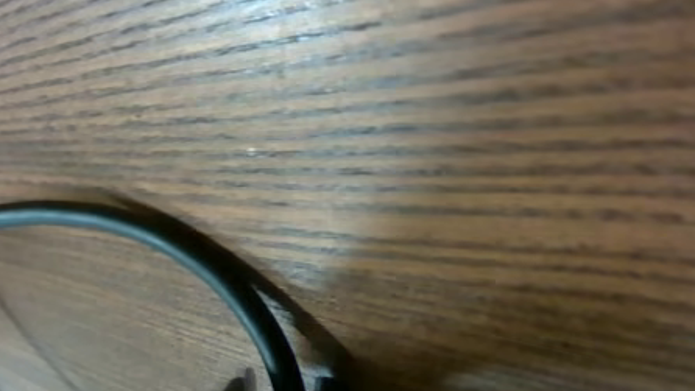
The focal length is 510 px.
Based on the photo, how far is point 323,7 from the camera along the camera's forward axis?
64 mm

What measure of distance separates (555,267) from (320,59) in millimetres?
39

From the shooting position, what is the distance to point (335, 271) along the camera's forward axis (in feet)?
0.27

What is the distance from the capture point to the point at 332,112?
2.74 inches

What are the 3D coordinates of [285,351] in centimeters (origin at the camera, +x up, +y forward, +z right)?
(-2.9, 9.2, -1.1)

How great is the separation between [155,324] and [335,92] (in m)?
0.08

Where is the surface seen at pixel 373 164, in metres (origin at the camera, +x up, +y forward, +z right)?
(0.004, 0.070, 0.003)

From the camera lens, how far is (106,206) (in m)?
0.10

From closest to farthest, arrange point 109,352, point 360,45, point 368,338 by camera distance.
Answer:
point 360,45 → point 368,338 → point 109,352

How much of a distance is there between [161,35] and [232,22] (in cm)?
1.5

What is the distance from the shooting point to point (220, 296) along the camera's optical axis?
0.09 meters

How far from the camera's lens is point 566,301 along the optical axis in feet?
0.21

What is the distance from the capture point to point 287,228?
83 mm

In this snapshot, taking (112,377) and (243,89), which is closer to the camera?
(243,89)

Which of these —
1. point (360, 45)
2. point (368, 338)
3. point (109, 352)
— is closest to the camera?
point (360, 45)

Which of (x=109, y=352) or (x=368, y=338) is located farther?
(x=109, y=352)

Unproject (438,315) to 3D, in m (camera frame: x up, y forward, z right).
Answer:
(-0.018, 0.076, 0.013)

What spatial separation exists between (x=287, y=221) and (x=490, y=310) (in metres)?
0.03

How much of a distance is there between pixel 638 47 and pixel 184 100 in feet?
0.20

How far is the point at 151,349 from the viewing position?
0.13 metres

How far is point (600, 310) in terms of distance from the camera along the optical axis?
6.3 cm

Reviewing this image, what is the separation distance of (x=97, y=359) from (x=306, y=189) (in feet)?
0.37
